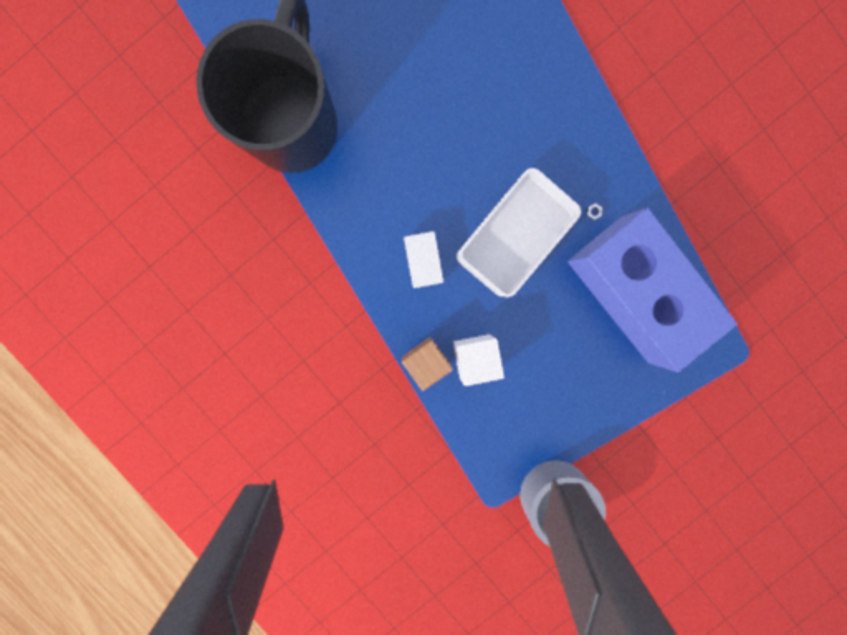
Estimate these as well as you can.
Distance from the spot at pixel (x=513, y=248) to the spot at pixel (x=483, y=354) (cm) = 8.3
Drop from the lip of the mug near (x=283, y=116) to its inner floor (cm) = 5.2
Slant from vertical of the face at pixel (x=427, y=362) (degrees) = 90
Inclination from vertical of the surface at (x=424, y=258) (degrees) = 90
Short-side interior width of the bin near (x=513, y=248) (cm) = 4.6
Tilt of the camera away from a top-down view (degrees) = 4
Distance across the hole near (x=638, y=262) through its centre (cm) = 2.4
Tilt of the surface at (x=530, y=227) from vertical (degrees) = 90
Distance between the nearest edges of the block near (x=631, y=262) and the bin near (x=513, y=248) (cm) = 1.8
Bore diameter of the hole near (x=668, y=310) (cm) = 2.1
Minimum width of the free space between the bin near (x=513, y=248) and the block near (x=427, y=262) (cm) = 1.5
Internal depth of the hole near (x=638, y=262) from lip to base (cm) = 1.8
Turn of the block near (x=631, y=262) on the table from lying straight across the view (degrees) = 50
